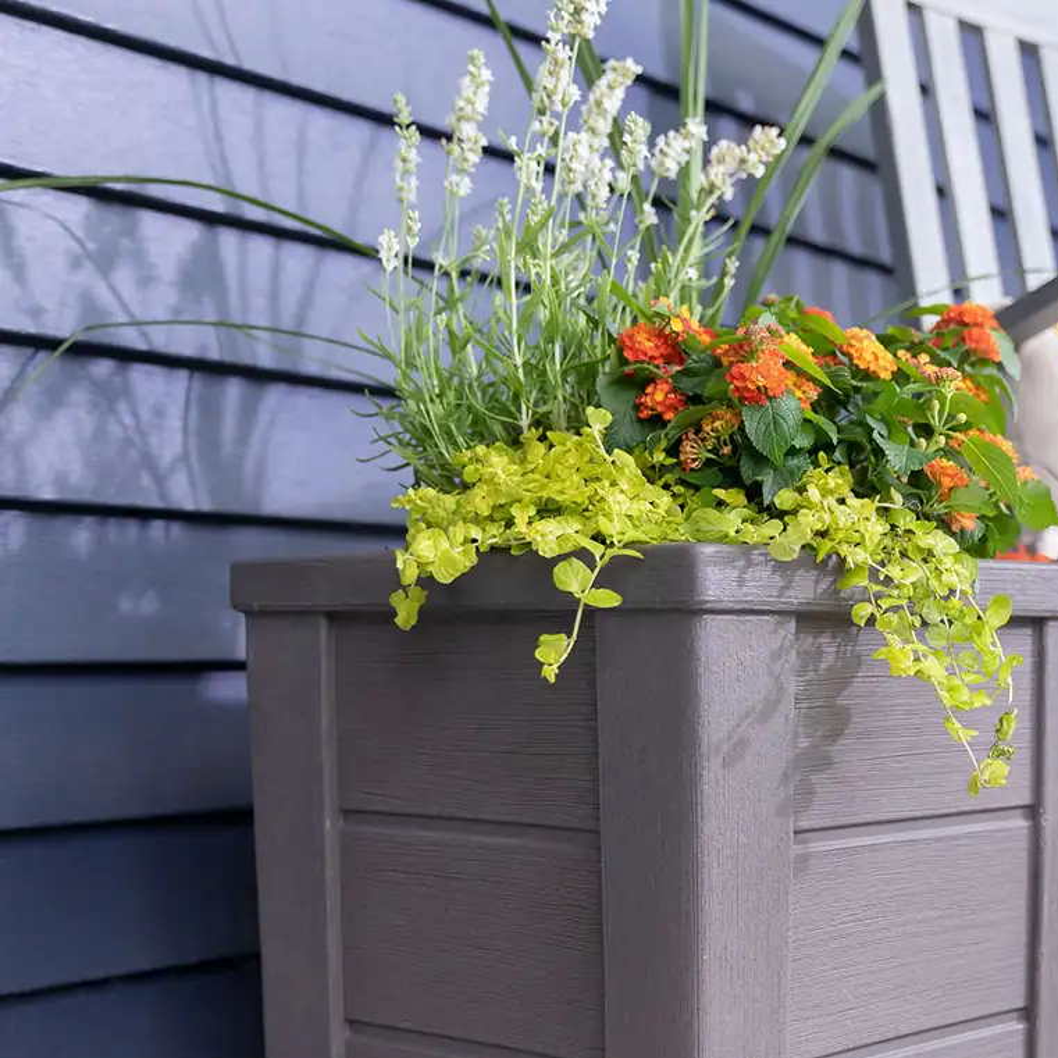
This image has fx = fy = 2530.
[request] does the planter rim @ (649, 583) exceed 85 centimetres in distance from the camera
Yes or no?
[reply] yes
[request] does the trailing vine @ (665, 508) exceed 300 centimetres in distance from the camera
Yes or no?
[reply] no
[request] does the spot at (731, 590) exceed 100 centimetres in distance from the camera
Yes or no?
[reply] yes
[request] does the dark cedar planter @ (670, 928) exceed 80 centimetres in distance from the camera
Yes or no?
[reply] yes
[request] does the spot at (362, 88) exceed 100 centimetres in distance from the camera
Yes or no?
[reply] yes
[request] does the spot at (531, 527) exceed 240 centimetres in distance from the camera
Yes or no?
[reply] no
